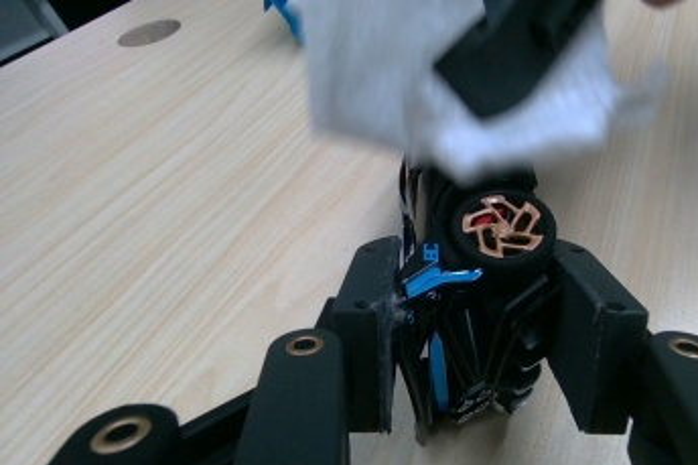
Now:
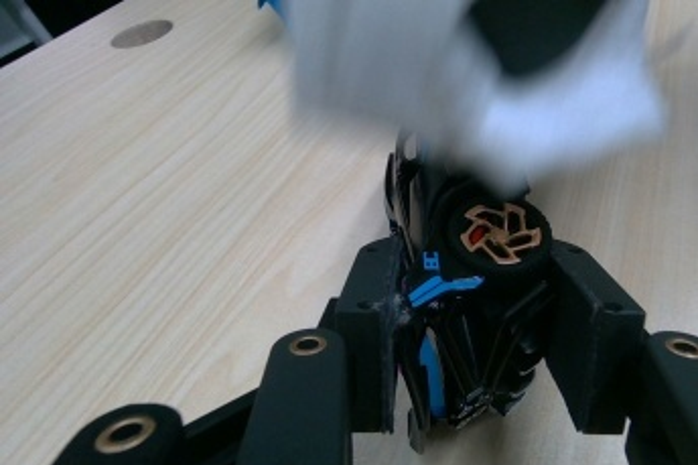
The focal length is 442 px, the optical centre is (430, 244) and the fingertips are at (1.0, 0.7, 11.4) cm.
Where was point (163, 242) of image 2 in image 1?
[153, 248]
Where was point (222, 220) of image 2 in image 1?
[214, 227]
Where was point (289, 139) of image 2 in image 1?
[288, 145]
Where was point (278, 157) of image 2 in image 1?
[276, 164]
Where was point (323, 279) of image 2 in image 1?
[313, 293]
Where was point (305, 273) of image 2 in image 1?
[295, 286]
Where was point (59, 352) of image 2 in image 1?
[43, 356]
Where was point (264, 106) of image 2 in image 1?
[265, 110]
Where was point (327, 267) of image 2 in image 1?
[319, 280]
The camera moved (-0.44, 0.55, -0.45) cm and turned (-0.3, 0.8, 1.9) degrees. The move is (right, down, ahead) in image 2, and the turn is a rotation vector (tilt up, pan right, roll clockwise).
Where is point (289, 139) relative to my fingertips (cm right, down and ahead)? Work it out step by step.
Same point in image 1: (288, 145)
Lens distortion: small
Corrected for the turn = (288, 145) rotated by (0.3, -0.8, -1.9) degrees = (278, 147)
Parallax in x = 278 - 289 = -11 px
Pixels from centre = 278 - 430 = -152 px
Depth = (focal length * move right - pixels from centre * move ahead) / parallax = (442 * (-0.44) - (-152) * (-0.45)) / (-11) = (-194.48 - 68.4) / (-11) = -262.88 / (-11) = 23.9 cm
Right of the camera = (x - centre x) * depth / focal length = (289 - 430) * 23.9 / 442 = -7.6 cm
Down from the camera = (y - centre y) * depth / focal length = (139 - 244) * 23.9 / 442 = -5.7 cm
From the fingertips = (right, down, depth) - fingertips = (-7.6, -5.7, 23.9) - (1.0, 0.7, 11.4) = (-8.6, -6.4, 12.5) cm
Between the fingers? no
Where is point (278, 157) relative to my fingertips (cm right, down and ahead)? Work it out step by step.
Same point in image 1: (276, 164)
Lens distortion: small
Corrected for the turn = (276, 164) rotated by (0.3, -0.8, -1.9) degrees = (266, 166)
Parallax in x = 266 - 278 = -12 px
Pixels from centre = 266 - 430 = -164 px
Depth = (focal length * move right - pixels from centre * move ahead) / parallax = (442 * (-0.44) - (-164) * (-0.45)) / (-12) = (-194.48 - 73.8) / (-12) = -268.28 / (-12) = 22.4 cm
Right of the camera = (x - centre x) * depth / focal length = (278 - 430) * 22.4 / 442 = -7.7 cm
Down from the camera = (y - centre y) * depth / focal length = (157 - 244) * 22.4 / 442 = -4.4 cm
From the fingertips = (right, down, depth) - fingertips = (-7.7, -4.4, 22.4) - (1.0, 0.7, 11.4) = (-8.7, -5.1, 11.0) cm
Between the fingers? no
